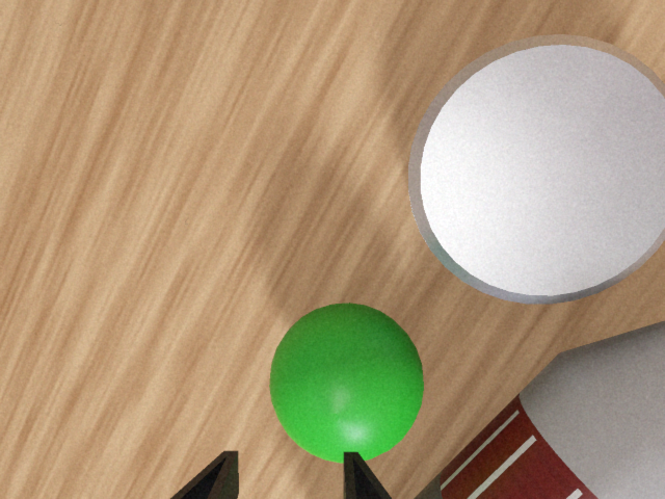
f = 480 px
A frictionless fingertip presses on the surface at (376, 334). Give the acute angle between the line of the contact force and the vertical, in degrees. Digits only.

64

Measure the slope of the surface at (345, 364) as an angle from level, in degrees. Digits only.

36

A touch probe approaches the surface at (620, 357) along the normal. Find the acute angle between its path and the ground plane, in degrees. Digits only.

13

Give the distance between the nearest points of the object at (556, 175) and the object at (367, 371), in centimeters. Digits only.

2.7

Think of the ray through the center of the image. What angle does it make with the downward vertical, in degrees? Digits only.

13

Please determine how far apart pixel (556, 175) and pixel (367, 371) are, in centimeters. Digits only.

8.5

